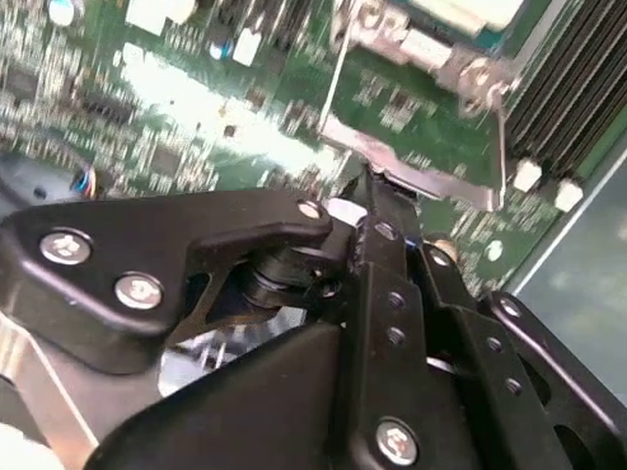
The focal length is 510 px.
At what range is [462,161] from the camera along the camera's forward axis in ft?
0.67

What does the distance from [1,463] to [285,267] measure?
0.14 meters

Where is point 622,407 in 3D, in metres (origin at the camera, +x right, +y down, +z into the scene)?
(0.062, 0.035, 0.097)

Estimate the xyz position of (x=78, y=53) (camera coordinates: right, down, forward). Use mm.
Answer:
(-86, -67, 189)

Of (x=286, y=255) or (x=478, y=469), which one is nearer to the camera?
(x=478, y=469)

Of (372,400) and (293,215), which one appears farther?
(293,215)

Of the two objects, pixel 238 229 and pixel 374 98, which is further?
pixel 374 98

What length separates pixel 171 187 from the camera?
0.707ft

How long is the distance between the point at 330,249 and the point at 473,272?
137mm

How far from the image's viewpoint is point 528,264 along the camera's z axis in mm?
226

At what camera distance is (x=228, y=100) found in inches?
7.73

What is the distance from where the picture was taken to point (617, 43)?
0.18 meters

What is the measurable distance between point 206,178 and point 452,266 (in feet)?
0.40

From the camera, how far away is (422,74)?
0.19m

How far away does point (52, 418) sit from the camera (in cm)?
6.7

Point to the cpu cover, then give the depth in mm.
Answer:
(476, 73), 182 mm

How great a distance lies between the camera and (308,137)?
0.664 ft

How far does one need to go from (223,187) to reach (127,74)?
5.6 centimetres

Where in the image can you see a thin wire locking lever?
[333,78]
